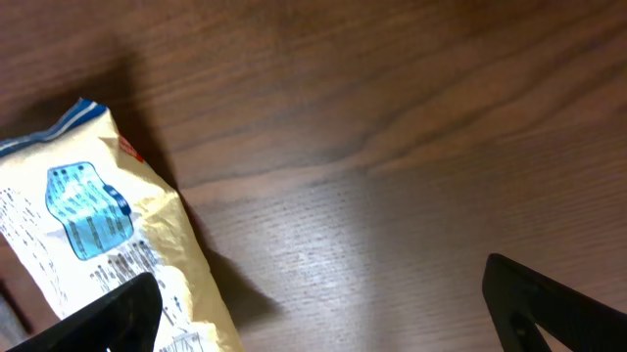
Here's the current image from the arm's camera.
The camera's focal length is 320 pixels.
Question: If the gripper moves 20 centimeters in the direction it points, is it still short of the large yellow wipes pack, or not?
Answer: No

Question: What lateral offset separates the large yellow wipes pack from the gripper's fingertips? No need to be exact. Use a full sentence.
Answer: Compared with the fingertips, the large yellow wipes pack sits off to the side by 13 centimeters left.

